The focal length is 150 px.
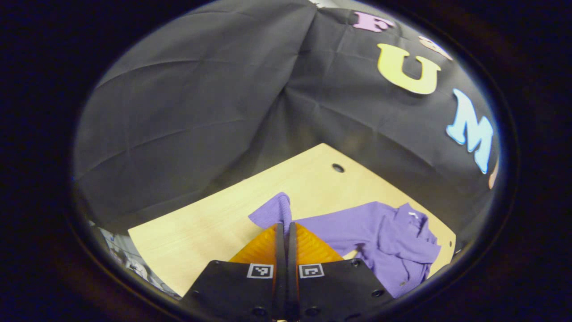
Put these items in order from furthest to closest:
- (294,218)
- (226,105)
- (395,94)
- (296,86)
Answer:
1. (296,86)
2. (226,105)
3. (395,94)
4. (294,218)

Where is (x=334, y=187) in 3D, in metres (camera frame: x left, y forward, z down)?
(-0.148, 0.415, 0.080)

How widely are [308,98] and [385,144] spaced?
53.5cm

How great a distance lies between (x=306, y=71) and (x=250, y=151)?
75.4cm

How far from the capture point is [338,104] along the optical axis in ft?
2.208

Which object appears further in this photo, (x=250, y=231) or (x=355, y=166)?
(x=355, y=166)

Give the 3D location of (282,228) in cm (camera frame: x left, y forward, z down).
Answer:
(0.3, 12.3, 6.9)

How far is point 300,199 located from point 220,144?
675mm

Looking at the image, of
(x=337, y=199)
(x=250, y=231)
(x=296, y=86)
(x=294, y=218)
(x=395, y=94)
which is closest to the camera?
(x=250, y=231)

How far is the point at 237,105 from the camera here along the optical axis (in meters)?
0.742

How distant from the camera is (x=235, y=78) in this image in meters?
0.614

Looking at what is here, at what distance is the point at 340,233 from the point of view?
261mm

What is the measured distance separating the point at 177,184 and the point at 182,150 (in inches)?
9.67

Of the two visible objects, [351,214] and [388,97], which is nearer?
[351,214]

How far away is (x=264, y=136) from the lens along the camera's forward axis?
106.7cm

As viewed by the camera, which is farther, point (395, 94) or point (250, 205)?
point (395, 94)

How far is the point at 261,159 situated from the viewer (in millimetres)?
1170

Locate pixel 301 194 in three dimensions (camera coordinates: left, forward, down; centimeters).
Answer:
(-4.2, 36.0, 8.8)

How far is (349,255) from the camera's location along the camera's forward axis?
0.218 metres

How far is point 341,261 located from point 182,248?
253 mm

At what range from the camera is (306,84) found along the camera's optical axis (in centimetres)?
75.3

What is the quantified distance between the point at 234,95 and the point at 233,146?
1.231ft

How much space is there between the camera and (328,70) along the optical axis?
632 millimetres
